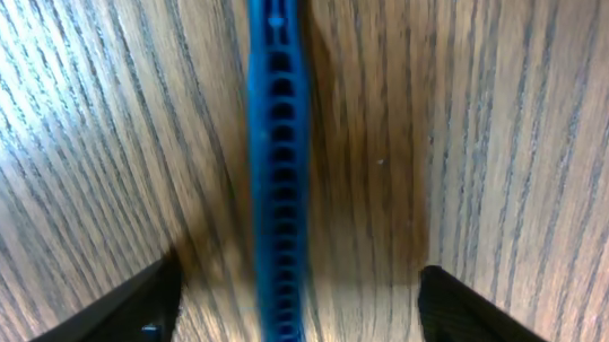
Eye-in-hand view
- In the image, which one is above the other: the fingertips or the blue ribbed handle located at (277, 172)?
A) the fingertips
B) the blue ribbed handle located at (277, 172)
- B
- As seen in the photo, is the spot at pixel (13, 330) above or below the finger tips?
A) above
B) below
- B
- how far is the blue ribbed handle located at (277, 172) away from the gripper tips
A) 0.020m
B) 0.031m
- B
